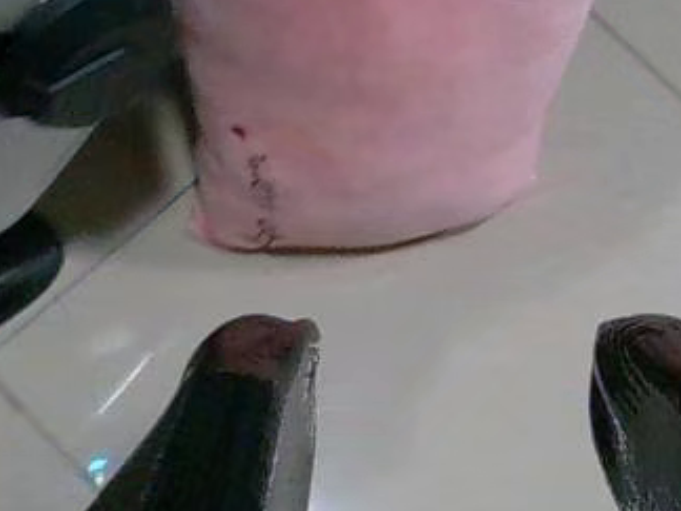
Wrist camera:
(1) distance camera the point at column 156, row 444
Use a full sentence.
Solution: The point at column 156, row 444 sits 0.07 meters from the camera.
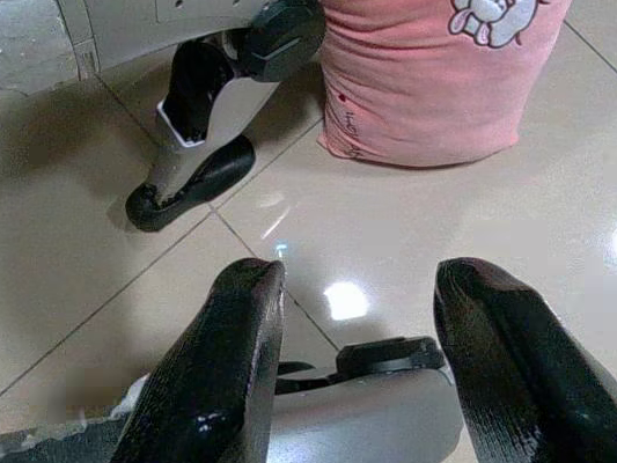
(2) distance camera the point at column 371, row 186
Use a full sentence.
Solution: The point at column 371, row 186 sits 0.64 meters from the camera.
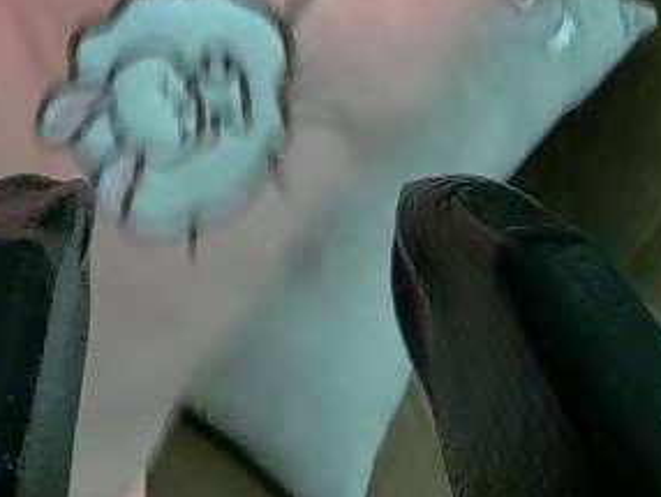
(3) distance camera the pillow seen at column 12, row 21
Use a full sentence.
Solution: The pillow seen at column 12, row 21 sits 0.28 meters from the camera.
